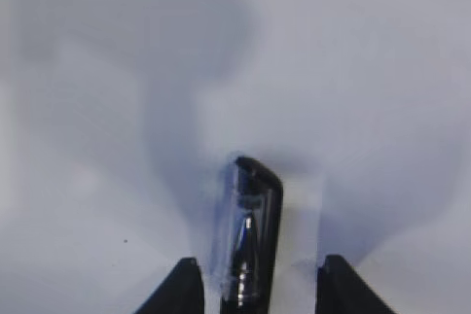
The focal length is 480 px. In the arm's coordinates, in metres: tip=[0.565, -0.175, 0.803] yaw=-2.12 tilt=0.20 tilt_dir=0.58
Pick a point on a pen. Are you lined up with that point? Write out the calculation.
Pen: at (258, 189)
Going straight down, the gripper lands at: (258, 264)
Gap right in the picture: about 0.000 m
Gap up in the picture: about 0.020 m
Picture right, in the arm's axes = (cos(yaw), sin(yaw)) = (cos(-2.12), sin(-2.12)) = (-0.522, -0.853)
Picture up, in the arm's axes = (-sin(yaw), cos(yaw)) = (0.853, -0.522)
Move = gap right * picture right + gap up * picture up = 0.000 * (-0.522, -0.853) + 0.020 * (0.853, -0.522) = (0.017, -0.010) m
Target = tip + move = (0.565, -0.175) + (0.017, -0.010) = (0.582, -0.185) m
Length of the move = sqrt(0.017^2 + (-0.010)^2) = 0.01972 m
Lined up (within 0.02 m)? 0.01972 < 0.02, so yes
